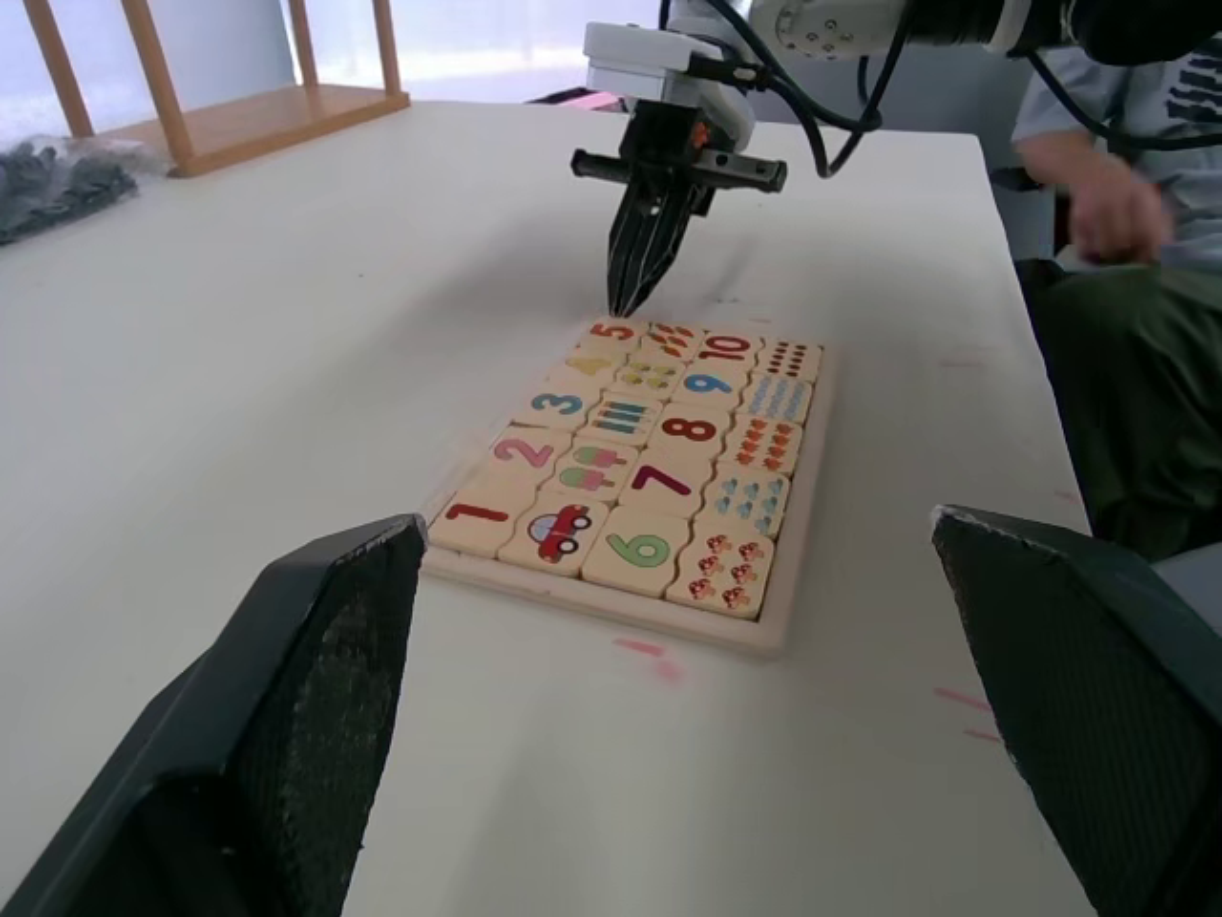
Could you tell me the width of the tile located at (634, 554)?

around 1.0 inches

